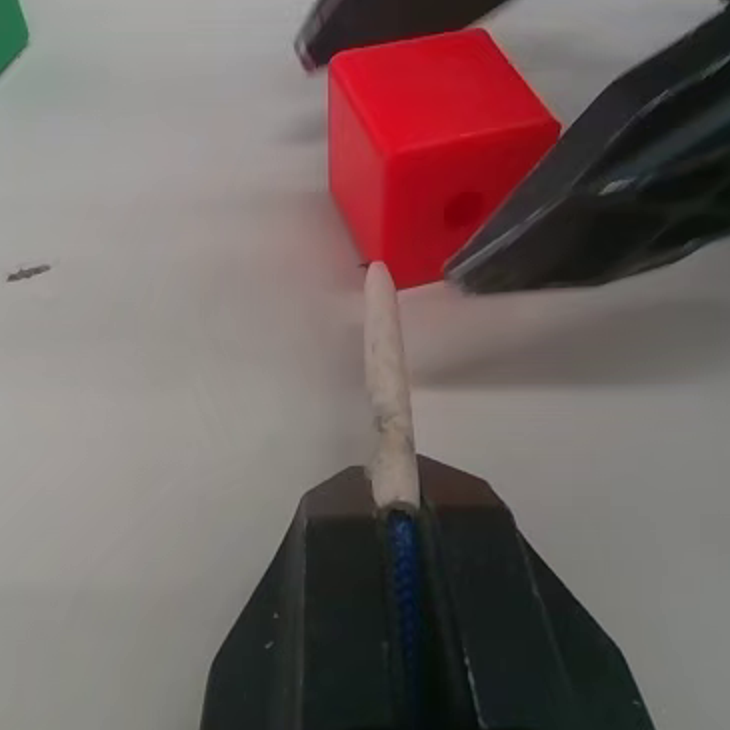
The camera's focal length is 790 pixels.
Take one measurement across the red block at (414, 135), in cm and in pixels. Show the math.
True size ≈ 3.9 cm
Opposite edges: (344, 219), (493, 42)
Size in the image = √((493 - 344)² + (219 - 42)²) = 231 px
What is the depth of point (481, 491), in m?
0.083
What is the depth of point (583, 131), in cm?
10.1
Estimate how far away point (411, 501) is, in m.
0.083
